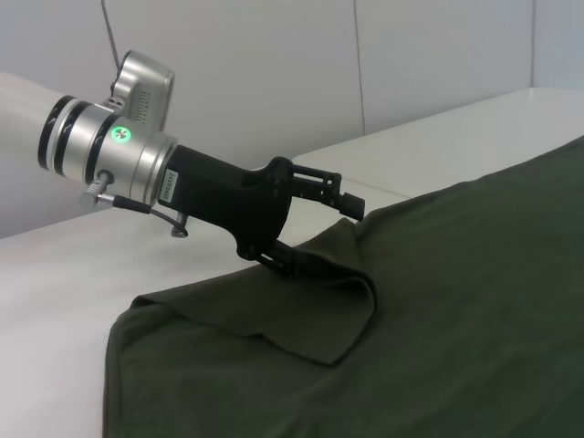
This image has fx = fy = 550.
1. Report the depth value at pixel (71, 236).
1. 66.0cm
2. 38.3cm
1.
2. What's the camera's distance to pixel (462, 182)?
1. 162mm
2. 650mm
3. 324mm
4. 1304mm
2.
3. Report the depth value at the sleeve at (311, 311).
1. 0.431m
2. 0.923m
1.
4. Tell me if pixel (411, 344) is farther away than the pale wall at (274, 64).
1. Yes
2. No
2.
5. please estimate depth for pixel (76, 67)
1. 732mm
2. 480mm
1.
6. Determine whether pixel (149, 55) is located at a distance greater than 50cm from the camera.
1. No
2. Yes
2.
